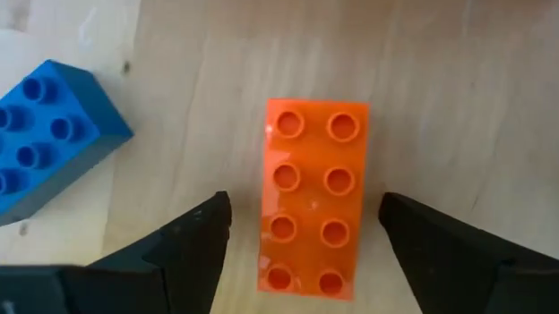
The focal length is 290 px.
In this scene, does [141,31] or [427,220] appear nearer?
[427,220]

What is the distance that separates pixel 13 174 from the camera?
9.5 cm

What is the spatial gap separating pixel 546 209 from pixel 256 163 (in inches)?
3.62

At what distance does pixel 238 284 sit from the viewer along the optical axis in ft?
0.337

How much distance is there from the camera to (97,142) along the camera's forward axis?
94mm

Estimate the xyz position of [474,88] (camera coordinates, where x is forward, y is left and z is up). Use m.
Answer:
(0.088, -0.060, 0.021)

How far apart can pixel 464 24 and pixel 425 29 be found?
0.011 meters

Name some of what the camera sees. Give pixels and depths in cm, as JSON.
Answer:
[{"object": "small orange studded plastic brick", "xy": [313, 194], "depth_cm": 8.1}, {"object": "blue studded brick", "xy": [42, 134], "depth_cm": 9.2}]

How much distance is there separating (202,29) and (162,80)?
0.071 feet

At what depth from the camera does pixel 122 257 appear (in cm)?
6.3

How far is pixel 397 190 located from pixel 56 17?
0.431 feet

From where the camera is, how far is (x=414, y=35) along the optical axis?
88mm

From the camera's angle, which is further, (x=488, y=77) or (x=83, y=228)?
(x=83, y=228)

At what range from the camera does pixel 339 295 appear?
0.081 metres

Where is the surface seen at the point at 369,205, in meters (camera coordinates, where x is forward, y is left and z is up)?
(0.095, -0.030, -0.016)

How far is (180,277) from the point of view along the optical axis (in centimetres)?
6.6

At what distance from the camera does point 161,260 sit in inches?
2.42
